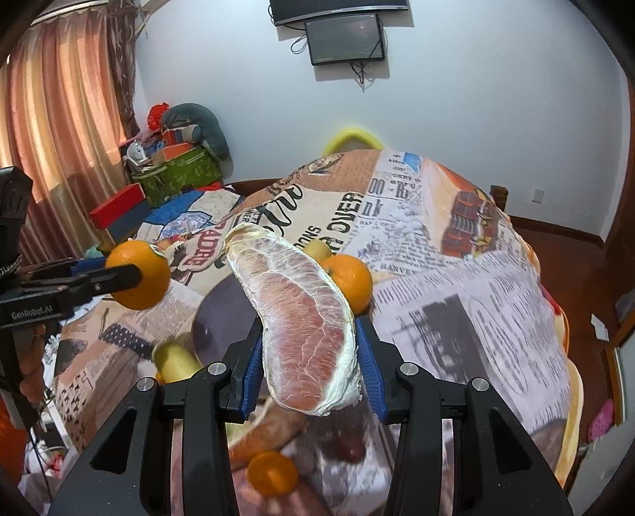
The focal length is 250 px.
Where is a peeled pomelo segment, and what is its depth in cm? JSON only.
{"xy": [309, 351], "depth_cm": 9.7}
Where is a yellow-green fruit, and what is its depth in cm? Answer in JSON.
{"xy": [316, 248], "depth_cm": 28.9}
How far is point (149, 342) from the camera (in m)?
0.243
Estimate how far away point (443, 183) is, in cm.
48.1
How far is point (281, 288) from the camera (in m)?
0.116
